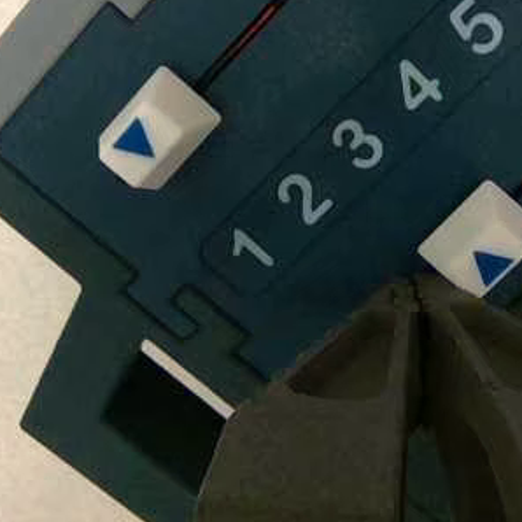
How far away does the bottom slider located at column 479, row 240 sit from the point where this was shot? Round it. roughly 13 cm
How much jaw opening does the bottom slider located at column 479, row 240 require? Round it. roughly 2 cm
